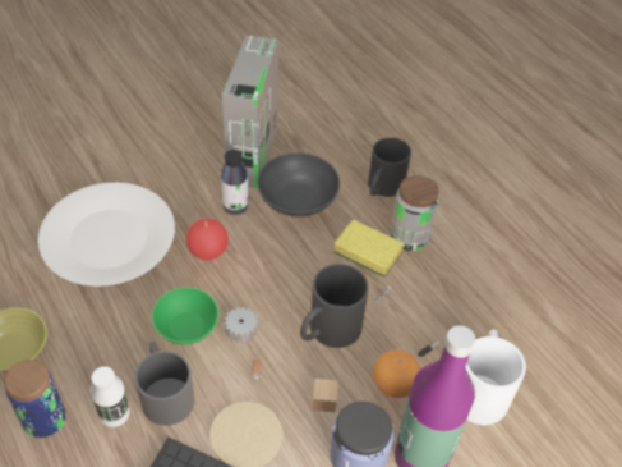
- Looking at this photo, would you say the bowl at x=185, y=315 is nearer to the camera than the bottle at x=109, y=397?
- Nope.
- Which one is less deep in the scene, point x=207, y=81 or point x=77, y=340?
- Point x=77, y=340.
- Estimate depth: the mug at x=164, y=383. Roughly is fine.
- 4 ft.
- How far away does point x=339, y=274 sit from the point where this was shot? Roughly is fine.
- 4 ft.
- At what distance from the camera does point x=137, y=198 appear? Roughly is fine.
- 5 ft.
